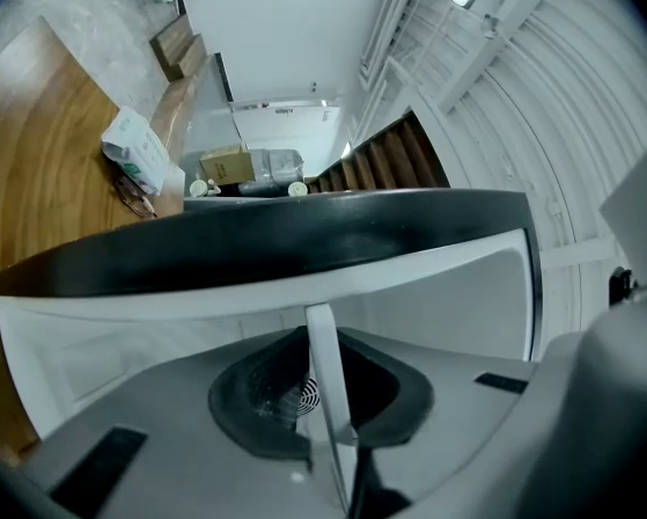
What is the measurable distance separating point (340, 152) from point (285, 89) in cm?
223.8

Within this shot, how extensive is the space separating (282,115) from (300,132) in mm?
656

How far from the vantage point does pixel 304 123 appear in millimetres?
3049

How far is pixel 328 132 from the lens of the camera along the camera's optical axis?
11.392 ft

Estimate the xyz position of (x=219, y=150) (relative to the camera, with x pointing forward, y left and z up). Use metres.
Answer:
(1.429, 1.076, 1.129)

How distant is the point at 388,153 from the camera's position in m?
2.157

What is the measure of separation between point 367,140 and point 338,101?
146.5 cm

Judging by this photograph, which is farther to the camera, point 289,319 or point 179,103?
point 179,103

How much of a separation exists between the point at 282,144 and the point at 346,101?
1748mm

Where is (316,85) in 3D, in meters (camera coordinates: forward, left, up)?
(2.234, 0.071, 3.060)

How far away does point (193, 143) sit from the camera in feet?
3.978

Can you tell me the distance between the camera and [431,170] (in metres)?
1.722

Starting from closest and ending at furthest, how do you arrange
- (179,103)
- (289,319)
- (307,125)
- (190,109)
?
(289,319) < (179,103) < (190,109) < (307,125)

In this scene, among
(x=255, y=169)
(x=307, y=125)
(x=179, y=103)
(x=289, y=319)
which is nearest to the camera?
(x=289, y=319)

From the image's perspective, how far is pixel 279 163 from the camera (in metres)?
2.026

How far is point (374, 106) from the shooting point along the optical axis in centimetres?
215.9

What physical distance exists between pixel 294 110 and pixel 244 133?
3.865ft

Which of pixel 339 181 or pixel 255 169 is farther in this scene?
pixel 339 181

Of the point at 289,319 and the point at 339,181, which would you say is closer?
the point at 289,319

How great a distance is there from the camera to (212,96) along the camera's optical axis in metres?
1.519

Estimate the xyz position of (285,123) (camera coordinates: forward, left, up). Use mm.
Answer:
(2935, 757, 2800)

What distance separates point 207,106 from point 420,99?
258.8cm

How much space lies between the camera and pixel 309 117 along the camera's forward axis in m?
2.908
